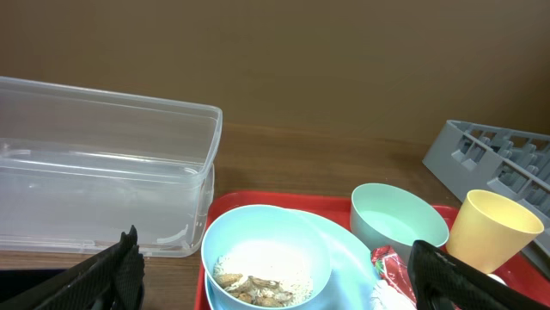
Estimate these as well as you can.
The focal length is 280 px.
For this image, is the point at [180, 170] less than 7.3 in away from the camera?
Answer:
No
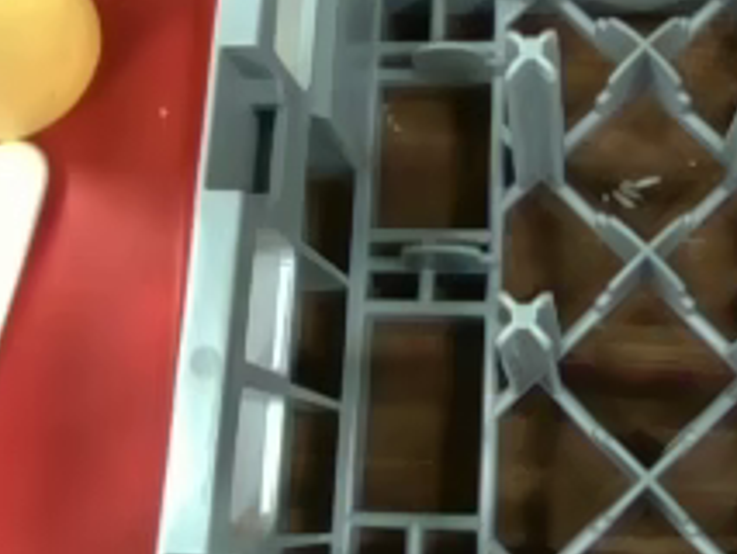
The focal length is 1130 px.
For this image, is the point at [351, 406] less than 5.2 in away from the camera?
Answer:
No
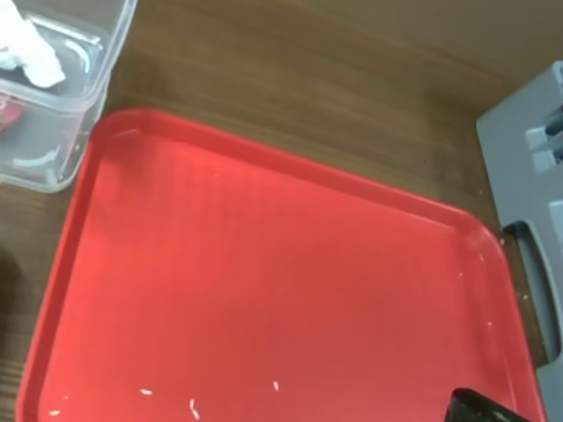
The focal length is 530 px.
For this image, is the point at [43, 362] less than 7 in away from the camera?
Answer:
No
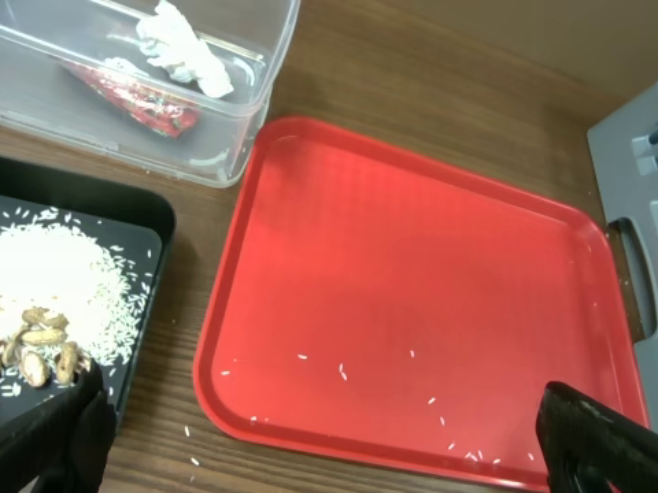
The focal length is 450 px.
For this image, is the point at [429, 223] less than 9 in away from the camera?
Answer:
No
